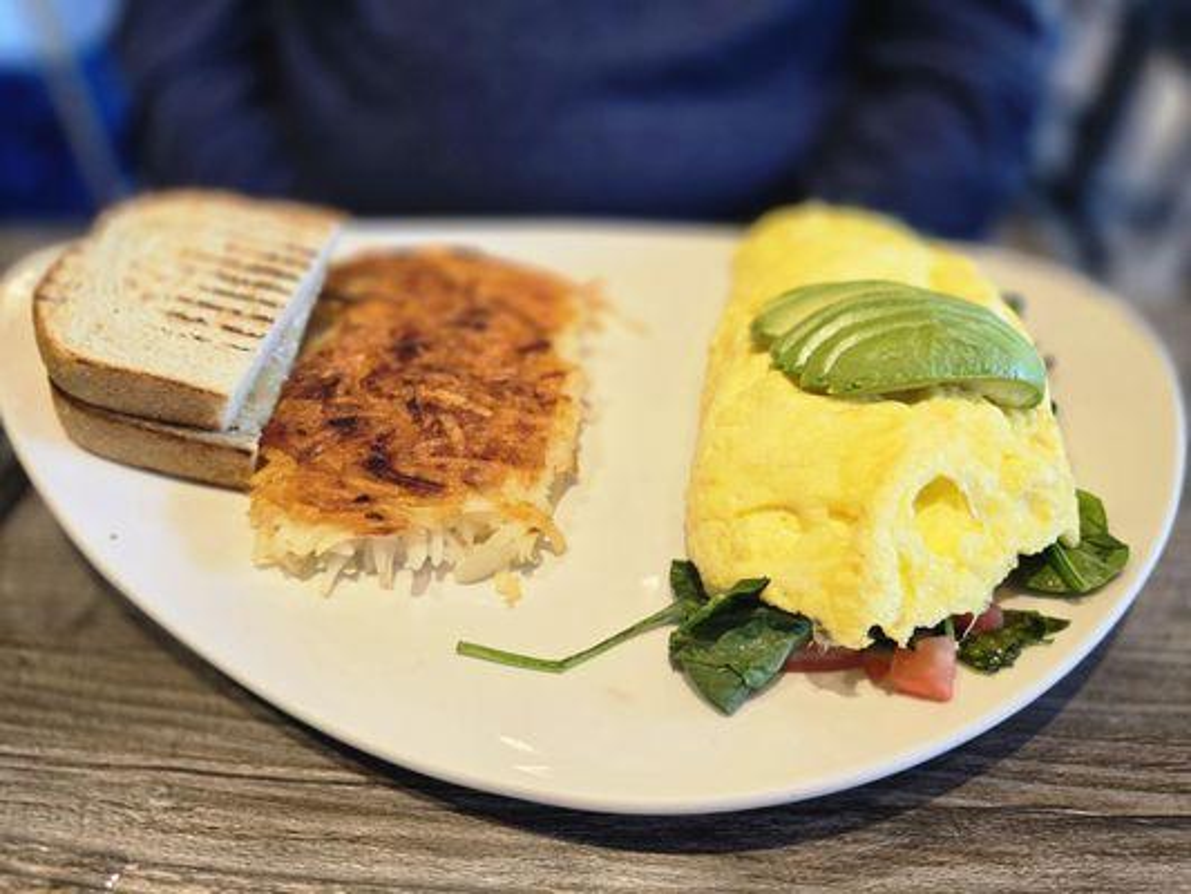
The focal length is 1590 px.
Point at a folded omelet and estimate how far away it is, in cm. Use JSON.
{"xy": [865, 457], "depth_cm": 40.8}
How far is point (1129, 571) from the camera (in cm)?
42.7
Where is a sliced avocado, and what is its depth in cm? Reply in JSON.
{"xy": [897, 343], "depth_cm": 42.9}
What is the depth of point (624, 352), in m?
0.533
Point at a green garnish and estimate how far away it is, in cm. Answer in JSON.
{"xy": [698, 642], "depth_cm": 41.1}
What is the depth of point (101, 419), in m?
0.461
